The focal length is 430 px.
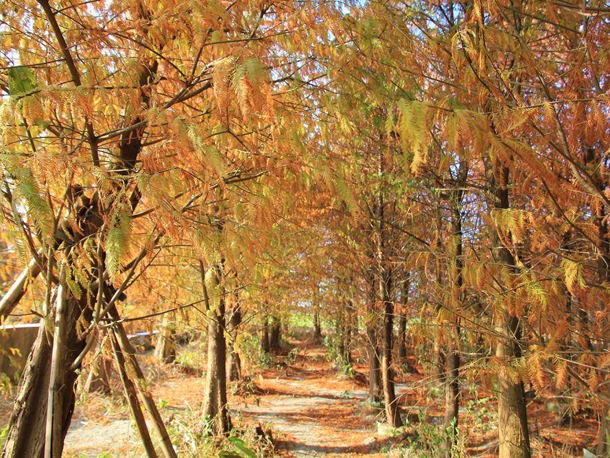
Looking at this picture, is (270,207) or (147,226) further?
(147,226)

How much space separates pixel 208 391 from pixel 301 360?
11.6m

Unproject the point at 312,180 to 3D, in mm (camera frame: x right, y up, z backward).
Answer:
(47, 294, -2590)

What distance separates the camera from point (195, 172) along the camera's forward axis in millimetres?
2088

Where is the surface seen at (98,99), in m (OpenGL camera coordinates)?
(-1.24, 0.78, -2.62)

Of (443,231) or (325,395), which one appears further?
(325,395)

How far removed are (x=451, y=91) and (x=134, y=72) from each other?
2.01m

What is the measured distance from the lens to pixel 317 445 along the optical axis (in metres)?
7.71

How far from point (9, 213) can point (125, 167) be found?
745 mm

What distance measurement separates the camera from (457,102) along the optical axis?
237 centimetres

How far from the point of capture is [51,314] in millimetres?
2444

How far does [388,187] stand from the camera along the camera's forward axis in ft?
20.3

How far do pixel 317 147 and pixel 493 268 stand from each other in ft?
5.22

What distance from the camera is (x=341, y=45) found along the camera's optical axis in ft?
8.02

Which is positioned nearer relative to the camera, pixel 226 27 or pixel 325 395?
pixel 226 27

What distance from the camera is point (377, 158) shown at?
7556mm

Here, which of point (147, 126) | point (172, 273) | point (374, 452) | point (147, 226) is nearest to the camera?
point (147, 126)

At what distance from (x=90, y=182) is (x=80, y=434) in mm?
6060

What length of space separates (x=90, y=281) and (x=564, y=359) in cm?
262

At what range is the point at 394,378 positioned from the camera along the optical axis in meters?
9.18

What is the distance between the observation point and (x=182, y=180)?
2.01 m

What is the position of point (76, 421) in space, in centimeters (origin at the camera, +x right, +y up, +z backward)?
(-420, -355, -801)

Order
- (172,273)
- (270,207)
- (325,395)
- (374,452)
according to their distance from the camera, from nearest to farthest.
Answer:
(270,207)
(172,273)
(374,452)
(325,395)
